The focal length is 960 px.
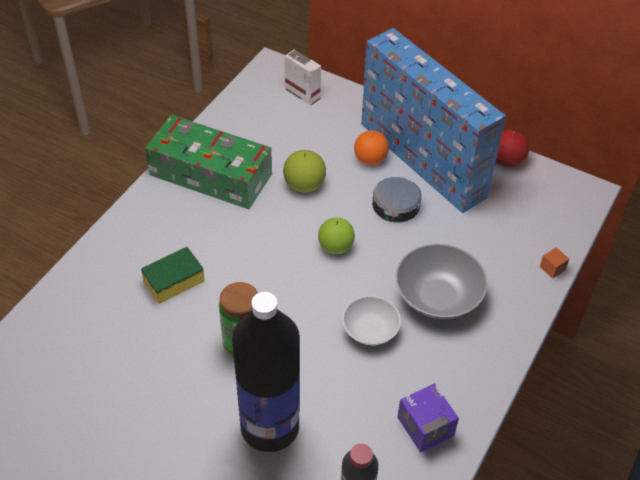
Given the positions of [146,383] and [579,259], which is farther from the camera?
[579,259]

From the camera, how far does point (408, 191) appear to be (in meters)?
1.68

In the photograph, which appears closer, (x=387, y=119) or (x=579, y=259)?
(x=579, y=259)

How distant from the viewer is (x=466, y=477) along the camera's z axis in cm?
137.2

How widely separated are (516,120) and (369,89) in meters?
0.44

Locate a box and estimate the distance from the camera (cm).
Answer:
[427,417], 137.2 cm

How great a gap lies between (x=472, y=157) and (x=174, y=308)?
0.55 metres

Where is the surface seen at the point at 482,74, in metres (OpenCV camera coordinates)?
(0.339, -0.345, 1.998)

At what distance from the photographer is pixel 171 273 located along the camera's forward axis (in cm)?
155.0

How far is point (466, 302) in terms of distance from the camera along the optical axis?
155.6 centimetres

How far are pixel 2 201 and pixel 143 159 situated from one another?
1.356 feet

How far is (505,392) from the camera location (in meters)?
1.46

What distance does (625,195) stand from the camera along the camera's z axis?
2.02 metres

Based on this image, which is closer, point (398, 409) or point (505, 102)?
point (398, 409)

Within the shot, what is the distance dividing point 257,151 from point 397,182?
25.2cm

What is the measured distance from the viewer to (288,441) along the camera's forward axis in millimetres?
1388

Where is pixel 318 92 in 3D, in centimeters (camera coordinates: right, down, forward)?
(-0.3, -28.6, 185.5)

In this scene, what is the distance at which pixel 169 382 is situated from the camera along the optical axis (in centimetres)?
146.3
